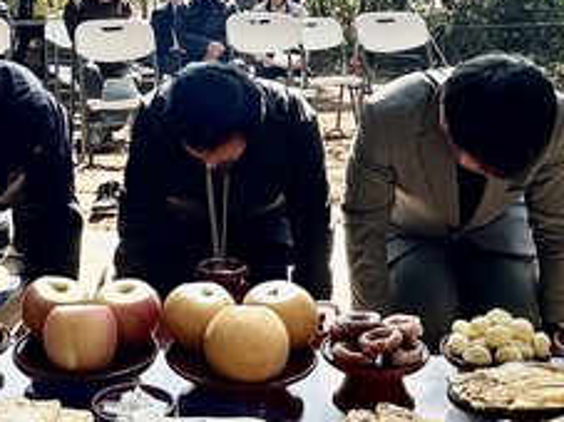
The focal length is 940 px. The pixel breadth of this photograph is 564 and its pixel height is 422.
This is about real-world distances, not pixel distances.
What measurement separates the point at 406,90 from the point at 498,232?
562 millimetres

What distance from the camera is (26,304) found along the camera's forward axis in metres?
1.61

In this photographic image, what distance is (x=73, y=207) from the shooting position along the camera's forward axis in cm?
289

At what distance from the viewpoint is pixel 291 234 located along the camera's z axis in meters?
2.90

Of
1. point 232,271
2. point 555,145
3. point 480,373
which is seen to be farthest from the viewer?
point 555,145

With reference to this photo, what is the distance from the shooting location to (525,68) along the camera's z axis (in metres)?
2.16

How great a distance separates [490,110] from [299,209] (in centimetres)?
84

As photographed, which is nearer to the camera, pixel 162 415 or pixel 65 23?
pixel 162 415

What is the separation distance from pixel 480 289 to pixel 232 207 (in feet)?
2.47

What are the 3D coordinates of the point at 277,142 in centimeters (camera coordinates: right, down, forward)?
(-2, -20, 274)

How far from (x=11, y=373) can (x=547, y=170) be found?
152 cm

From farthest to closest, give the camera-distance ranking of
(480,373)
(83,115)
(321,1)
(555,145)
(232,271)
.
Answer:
1. (321,1)
2. (83,115)
3. (555,145)
4. (232,271)
5. (480,373)

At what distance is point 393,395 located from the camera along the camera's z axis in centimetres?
161

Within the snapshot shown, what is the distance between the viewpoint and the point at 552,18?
1493 centimetres

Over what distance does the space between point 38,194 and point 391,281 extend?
1099 millimetres

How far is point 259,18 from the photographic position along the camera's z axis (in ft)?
23.9

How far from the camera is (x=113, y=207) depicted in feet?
17.2

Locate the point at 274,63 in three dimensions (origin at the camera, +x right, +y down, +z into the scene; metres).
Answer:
(-0.07, -1.30, 8.24)

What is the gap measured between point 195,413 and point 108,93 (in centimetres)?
560

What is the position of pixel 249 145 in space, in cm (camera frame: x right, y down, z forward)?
(-10, -19, 270)

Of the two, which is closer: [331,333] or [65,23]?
[331,333]

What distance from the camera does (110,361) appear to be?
5.12 ft

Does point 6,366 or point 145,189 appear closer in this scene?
point 6,366
